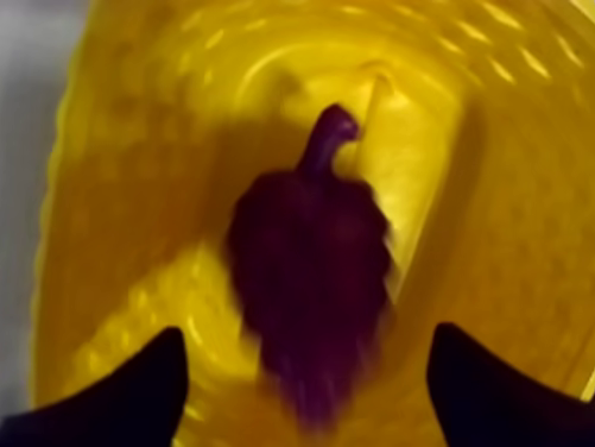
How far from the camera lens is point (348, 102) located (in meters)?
0.214

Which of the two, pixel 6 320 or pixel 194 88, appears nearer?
pixel 194 88

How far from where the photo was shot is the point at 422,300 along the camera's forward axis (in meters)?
0.234

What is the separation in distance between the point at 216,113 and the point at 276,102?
3.0cm

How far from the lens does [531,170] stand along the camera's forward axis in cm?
18.2

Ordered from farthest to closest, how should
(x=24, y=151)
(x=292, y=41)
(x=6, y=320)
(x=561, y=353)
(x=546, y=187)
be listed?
(x=6, y=320) > (x=24, y=151) > (x=292, y=41) > (x=546, y=187) > (x=561, y=353)

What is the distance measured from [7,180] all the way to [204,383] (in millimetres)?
163

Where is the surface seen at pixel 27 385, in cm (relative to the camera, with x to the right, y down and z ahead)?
(-18.3, 10.9, 25.8)

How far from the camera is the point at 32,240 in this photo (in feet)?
0.772

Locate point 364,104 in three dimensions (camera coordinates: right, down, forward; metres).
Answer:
(0.032, -0.057, 0.215)

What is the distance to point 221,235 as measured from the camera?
9.07 inches

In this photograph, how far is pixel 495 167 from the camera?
206mm

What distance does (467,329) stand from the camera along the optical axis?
0.684 feet

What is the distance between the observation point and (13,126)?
220mm

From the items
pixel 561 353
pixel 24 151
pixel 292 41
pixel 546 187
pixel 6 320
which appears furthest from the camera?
pixel 6 320

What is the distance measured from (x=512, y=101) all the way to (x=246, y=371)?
19.6 cm

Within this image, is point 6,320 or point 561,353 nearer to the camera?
point 561,353

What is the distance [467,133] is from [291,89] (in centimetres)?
9.0

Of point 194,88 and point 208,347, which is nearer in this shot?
point 194,88

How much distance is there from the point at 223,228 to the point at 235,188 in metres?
0.022

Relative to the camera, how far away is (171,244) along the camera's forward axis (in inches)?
8.27

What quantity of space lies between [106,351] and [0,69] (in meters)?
0.173

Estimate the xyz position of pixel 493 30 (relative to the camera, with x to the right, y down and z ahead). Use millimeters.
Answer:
(74, -73, 152)
